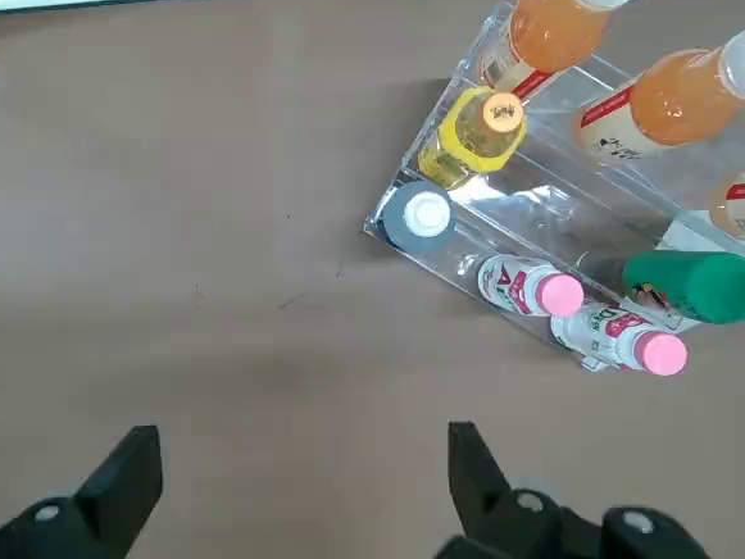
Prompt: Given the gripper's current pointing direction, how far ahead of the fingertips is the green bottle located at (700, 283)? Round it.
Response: 28 centimetres

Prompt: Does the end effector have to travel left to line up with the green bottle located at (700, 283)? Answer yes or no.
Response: No

